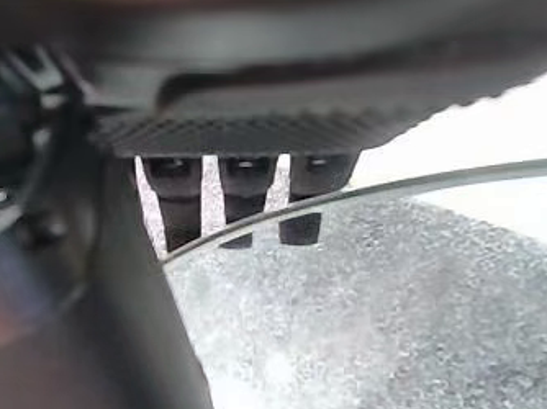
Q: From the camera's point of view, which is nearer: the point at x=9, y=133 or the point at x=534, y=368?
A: The point at x=9, y=133.
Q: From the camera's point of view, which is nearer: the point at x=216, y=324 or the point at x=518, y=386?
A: The point at x=518, y=386.
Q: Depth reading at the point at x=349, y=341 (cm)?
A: 52.1 cm.
